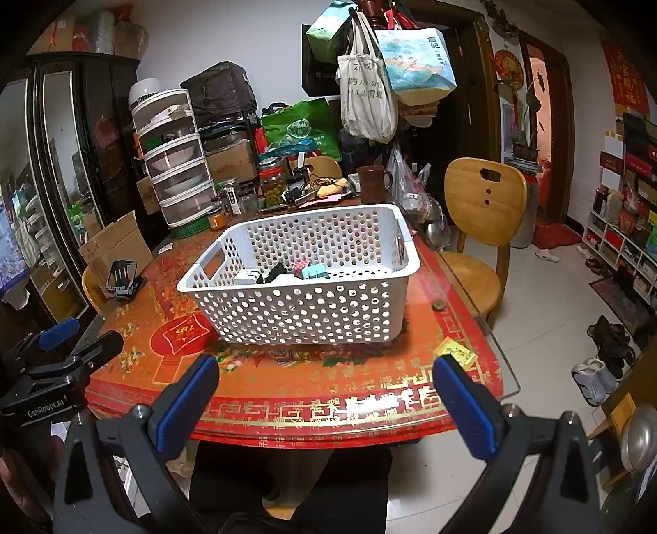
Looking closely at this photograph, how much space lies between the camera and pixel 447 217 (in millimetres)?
1187

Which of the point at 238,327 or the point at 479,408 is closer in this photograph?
the point at 479,408

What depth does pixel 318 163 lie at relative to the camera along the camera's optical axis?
1.246m

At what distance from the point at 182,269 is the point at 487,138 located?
7.451 feet

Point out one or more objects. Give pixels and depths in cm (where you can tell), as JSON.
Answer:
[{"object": "dark round coin-like disc", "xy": [438, 304], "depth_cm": 37.1}, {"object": "small yellow card", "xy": [455, 352]}]

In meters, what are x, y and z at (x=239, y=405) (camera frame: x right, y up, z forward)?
(-0.114, -0.163, 0.291)

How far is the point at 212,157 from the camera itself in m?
1.128

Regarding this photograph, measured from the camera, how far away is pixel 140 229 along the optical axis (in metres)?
1.253

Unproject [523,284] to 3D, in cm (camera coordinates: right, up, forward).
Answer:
(138.1, -1.7, 136.9)

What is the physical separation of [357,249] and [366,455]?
43.3cm

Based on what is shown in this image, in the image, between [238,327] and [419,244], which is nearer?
[238,327]

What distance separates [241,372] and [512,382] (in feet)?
1.218

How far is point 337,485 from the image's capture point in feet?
1.211

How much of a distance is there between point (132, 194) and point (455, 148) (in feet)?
6.119

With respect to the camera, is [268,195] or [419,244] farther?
[268,195]

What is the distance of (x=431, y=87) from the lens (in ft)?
2.162

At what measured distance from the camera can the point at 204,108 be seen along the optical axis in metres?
1.013

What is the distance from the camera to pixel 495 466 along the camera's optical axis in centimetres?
4.3
